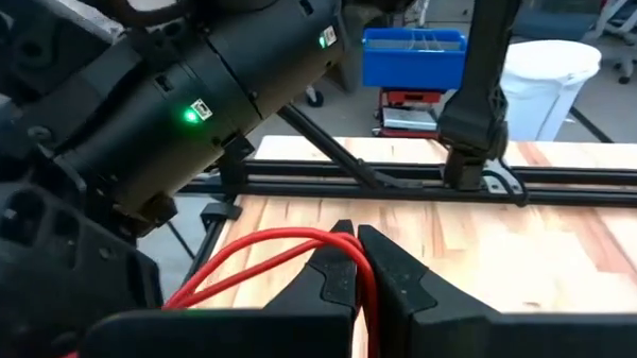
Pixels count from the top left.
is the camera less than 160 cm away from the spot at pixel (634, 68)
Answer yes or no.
No.
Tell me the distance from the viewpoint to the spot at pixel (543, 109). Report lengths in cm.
Approximately 147.8 cm.
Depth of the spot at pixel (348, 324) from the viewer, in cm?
Approximately 3.5 cm.
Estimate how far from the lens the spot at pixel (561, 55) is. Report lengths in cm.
Approximately 142.2 cm.
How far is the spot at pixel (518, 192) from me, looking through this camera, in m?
Approximately 0.499 m.
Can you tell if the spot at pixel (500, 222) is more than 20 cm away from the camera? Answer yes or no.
Yes.
